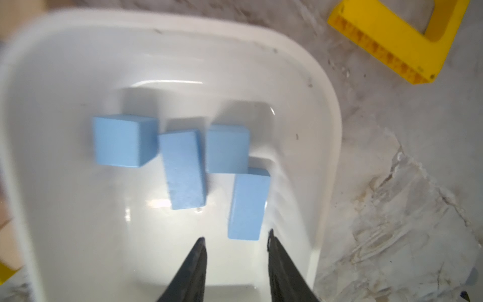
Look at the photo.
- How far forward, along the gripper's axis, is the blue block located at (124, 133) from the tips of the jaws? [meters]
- Approx. 0.039 meters.
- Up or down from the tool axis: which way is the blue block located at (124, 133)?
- Up.
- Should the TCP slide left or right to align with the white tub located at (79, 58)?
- Left.
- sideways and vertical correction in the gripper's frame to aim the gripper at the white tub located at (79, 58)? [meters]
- Left: 0.081 meters, up: 0.088 meters.
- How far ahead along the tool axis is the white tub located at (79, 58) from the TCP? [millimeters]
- Approx. 33 millimeters.
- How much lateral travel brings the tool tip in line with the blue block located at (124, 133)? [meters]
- Left: 0.074 meters.
